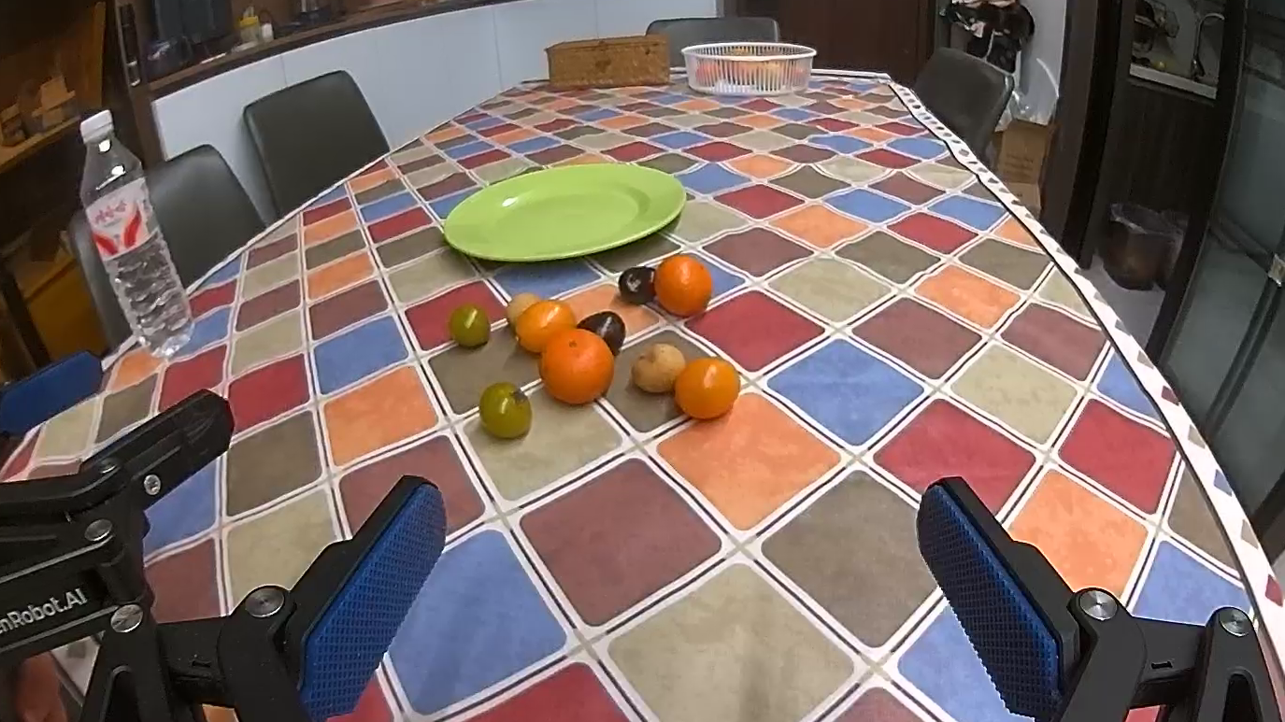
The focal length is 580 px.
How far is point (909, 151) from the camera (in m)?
0.688
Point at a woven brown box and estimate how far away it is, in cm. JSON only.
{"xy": [624, 59], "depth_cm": 110.8}
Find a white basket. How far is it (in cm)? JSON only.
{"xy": [718, 67], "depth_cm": 99.2}
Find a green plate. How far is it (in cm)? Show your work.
Position in the image: (592, 206)
Edges: (444, 227), (684, 197)
Size in the image = √((684 - 444)² + (227 - 197)²) = 242 px
Real size ≈ 21.9 cm
Depth = focal length × real size / size in the image = 580 × 21.9 / 242 = 52.5 cm
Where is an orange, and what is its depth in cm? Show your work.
Position in the image: (578, 362)
Edges: (540, 358), (612, 375)
Size in the image = √((612 - 540)² + (375 - 358)²) = 74 px
Real size ≈ 3.9 cm
Depth = focal length × real size / size in the image = 580 × 3.9 / 74 = 30.6 cm
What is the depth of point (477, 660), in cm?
17.9
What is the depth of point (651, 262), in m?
0.445
